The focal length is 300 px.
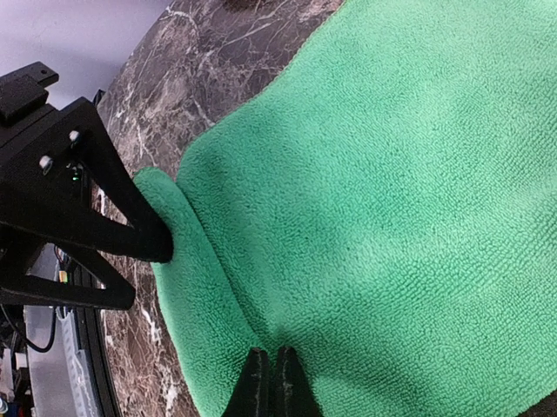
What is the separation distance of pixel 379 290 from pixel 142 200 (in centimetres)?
9.9

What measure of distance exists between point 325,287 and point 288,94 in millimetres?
79

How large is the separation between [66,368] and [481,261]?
396 millimetres

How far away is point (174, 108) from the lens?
0.217 m

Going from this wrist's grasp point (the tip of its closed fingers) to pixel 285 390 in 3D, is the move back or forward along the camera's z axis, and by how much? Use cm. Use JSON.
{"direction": "back", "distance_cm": 2.6}

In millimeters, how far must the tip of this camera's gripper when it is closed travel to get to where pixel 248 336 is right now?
12

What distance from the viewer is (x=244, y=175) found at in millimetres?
119

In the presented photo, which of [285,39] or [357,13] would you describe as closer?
[357,13]

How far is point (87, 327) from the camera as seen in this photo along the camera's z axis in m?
0.243

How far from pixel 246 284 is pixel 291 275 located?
0.066 feet

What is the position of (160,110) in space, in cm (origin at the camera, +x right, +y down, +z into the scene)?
(-9.3, -8.4, 23.3)

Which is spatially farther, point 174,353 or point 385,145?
point 174,353

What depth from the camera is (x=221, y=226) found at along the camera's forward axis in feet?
0.394

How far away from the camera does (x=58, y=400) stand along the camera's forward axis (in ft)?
0.902

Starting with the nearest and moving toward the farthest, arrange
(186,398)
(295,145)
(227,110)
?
(295,145)
(186,398)
(227,110)

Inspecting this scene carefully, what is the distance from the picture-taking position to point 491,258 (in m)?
0.062

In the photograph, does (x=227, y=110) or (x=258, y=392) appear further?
(x=227, y=110)

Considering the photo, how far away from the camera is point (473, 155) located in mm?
71

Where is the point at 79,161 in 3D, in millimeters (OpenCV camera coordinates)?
(-84, -21, 112)

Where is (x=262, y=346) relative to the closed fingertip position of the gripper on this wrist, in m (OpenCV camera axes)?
(-0.003, -0.003, 0.005)

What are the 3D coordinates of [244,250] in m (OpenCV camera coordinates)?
(-0.010, 0.016, 0.113)

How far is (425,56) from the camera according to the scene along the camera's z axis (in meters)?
0.085

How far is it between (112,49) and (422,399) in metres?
0.536

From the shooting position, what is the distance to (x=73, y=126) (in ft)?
0.326

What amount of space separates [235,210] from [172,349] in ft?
0.319

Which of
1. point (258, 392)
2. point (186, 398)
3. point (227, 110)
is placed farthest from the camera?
point (227, 110)

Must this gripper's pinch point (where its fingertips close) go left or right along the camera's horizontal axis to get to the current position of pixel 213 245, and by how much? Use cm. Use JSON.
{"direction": "left", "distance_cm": 2.4}
